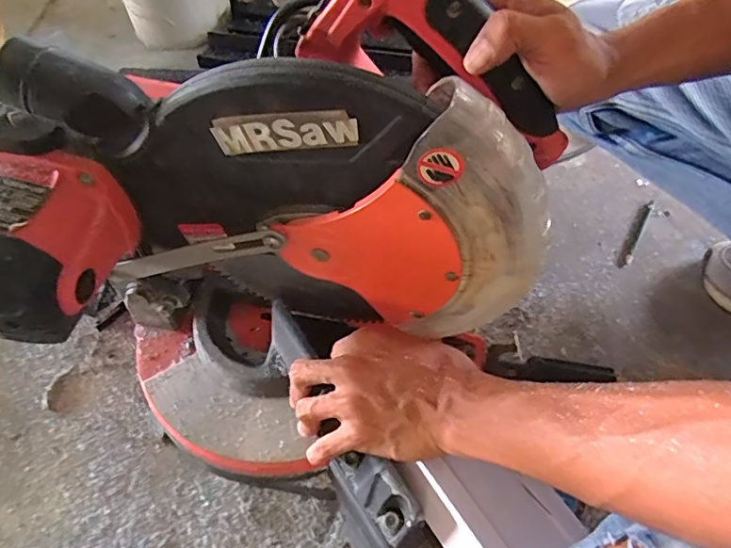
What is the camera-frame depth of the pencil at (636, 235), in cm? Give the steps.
Edge pixels: (646, 202), (619, 269)
Actual size across the view ≈ 8.5 cm
Size in the image = √((646 - 619)² + (269 - 202)²) = 72 px
Focal length ≈ 530 px
Depth = focal length · actual size / size in the image = 530 · 8.5 / 72 = 62.6 cm
